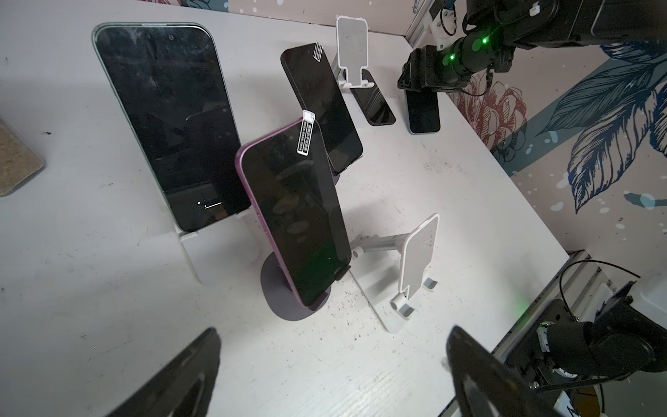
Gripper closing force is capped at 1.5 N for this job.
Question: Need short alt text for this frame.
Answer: Wrist-camera view of phones and phone stands on a white table, with robot arms at the right.

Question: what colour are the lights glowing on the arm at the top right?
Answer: Green

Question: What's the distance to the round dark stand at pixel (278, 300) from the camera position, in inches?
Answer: 10.5 inches

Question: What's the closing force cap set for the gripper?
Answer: The gripper closing force is capped at 1.5 N.

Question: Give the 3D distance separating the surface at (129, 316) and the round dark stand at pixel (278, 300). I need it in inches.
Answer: 5.3 inches

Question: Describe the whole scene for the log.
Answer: Several phones are on a white tabletop, some propped on stands and others lying flat, and a couple of white stands are empty. A robot arm with green lights reaches in at the top right, and another dark piece of robot hardware sits at the lower right. The wall behind has a floral and leaf pattern, and blurry dark gripper fingers show at the bottom edge.

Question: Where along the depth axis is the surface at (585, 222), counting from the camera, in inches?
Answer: 21.1 inches

